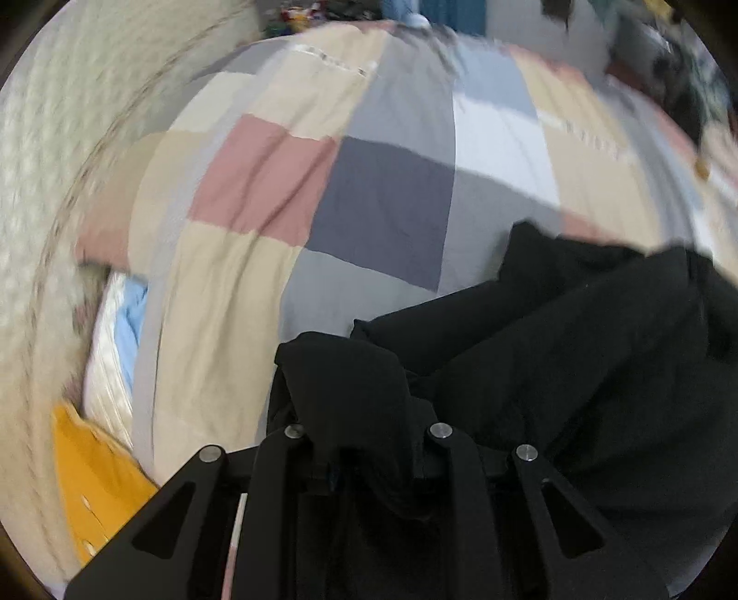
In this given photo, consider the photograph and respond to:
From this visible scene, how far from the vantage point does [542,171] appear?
1.060ft

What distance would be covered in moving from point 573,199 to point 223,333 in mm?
495

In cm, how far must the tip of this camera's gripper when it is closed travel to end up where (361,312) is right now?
16.2

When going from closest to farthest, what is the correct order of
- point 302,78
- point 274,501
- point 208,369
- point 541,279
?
point 274,501
point 541,279
point 208,369
point 302,78

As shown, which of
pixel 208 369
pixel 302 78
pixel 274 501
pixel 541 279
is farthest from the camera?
pixel 302 78

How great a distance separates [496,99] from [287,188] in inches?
15.31

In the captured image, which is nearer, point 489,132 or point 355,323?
point 355,323

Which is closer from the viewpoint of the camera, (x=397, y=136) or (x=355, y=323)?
(x=355, y=323)

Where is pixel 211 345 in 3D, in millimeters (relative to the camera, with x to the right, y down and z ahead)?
(-173, 46, 283)

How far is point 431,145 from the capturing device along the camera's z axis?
34.2 cm

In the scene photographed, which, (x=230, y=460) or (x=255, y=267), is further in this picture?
(x=255, y=267)

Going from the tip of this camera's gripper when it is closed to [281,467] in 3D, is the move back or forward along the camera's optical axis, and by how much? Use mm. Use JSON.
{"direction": "back", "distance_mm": 68}

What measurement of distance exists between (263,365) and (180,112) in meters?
0.456

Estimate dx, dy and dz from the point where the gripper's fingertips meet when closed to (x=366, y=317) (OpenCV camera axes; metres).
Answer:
(0.002, -0.021, 0.158)

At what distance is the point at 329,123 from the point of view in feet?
1.204

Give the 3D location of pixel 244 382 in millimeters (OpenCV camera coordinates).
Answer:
(-128, 83, 274)

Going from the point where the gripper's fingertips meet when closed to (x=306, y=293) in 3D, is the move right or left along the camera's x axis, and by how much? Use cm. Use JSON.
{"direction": "left", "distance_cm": 6.3}

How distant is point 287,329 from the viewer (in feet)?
0.939

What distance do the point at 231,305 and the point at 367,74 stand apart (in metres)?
0.455

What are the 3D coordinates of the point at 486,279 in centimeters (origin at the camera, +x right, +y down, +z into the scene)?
(13.3, -2.8, 29.2)

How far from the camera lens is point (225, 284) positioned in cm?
29.7

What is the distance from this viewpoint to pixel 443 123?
352mm

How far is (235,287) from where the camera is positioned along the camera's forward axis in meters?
0.299

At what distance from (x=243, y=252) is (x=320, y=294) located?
0.108 meters

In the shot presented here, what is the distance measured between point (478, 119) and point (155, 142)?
52.6 cm

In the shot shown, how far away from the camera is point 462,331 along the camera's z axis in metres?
0.232

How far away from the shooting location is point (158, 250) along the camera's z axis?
0.967 feet
